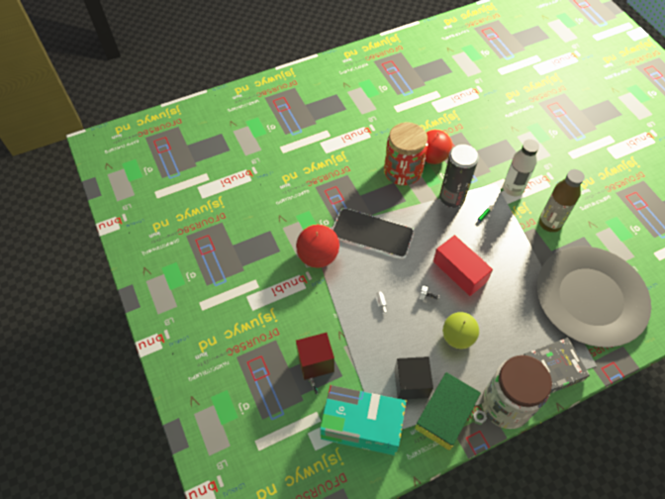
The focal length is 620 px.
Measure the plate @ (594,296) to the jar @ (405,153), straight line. ~430 millimetres
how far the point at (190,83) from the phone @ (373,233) Straight line: 1462 millimetres.
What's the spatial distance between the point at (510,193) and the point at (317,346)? It comes to 515 millimetres.
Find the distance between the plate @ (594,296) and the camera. Roughly 1110 millimetres from the viewpoint.
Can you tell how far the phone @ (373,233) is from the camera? It's about 1176 millimetres away.
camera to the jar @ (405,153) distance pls Estimated at 1160 millimetres.
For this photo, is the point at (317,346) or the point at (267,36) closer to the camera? It's the point at (317,346).
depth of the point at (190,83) Roughly 2360 millimetres.
